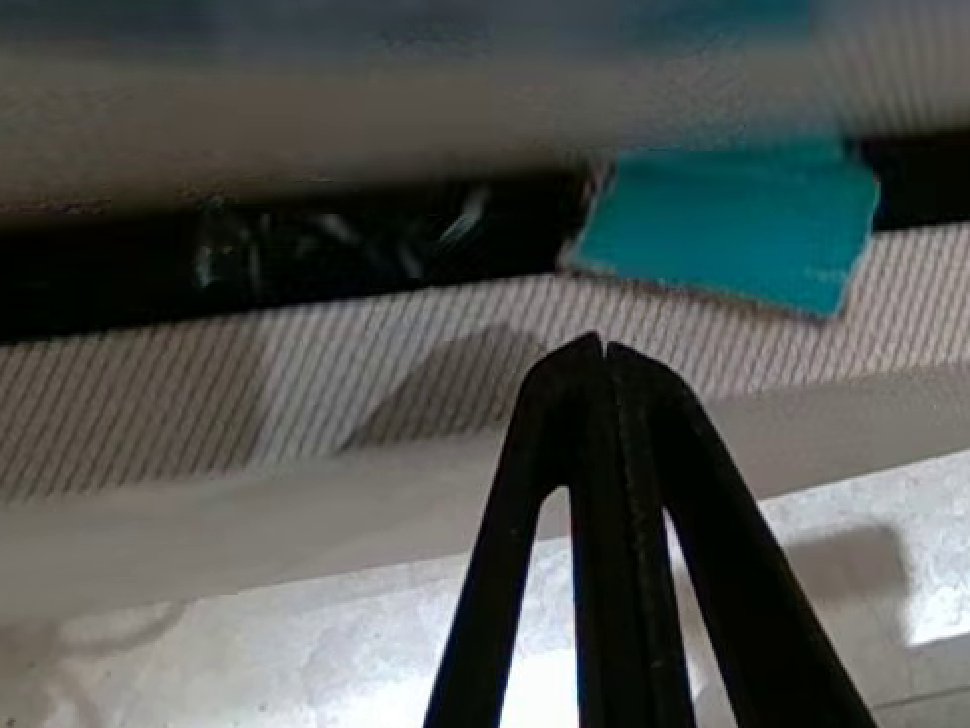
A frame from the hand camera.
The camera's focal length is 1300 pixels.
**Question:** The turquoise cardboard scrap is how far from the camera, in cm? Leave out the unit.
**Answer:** 13.0

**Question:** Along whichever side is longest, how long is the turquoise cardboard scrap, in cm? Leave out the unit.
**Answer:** 2.7

